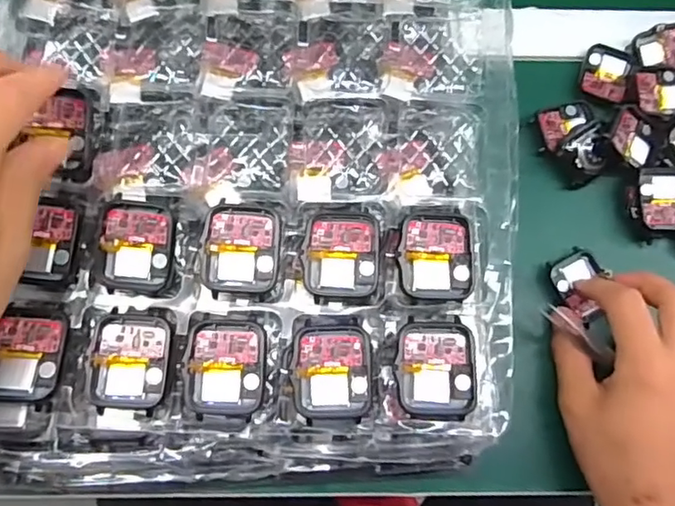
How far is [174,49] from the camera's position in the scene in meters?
0.308

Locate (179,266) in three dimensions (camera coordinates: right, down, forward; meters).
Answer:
(-0.079, 0.007, 0.283)

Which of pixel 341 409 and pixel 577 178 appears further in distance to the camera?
pixel 577 178

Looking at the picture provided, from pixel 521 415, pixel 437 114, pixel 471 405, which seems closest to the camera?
pixel 471 405

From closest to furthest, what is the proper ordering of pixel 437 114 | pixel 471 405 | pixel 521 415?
pixel 471 405
pixel 437 114
pixel 521 415

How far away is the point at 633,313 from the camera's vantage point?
1.050 ft

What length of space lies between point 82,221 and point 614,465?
12.22 inches

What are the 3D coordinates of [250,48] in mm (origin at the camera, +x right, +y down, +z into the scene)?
(-48, -112, 310)

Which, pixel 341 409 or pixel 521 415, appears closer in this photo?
pixel 341 409

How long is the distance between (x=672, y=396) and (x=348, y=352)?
177 millimetres

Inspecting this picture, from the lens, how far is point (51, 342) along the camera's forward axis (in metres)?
0.268

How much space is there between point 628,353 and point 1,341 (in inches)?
12.68

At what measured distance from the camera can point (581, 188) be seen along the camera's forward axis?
39.5 cm

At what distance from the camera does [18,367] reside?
0.868 feet

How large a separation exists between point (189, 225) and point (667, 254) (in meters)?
0.316

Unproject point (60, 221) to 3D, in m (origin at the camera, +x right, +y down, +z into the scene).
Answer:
(-0.137, -0.015, 0.281)

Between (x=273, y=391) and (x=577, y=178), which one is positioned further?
(x=577, y=178)

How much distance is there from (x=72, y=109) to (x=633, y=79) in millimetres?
364

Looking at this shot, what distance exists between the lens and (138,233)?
27.8 centimetres

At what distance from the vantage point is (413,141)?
29.8 cm

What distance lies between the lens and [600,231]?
1.291ft

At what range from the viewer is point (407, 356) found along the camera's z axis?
0.271 meters

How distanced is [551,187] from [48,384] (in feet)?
1.104
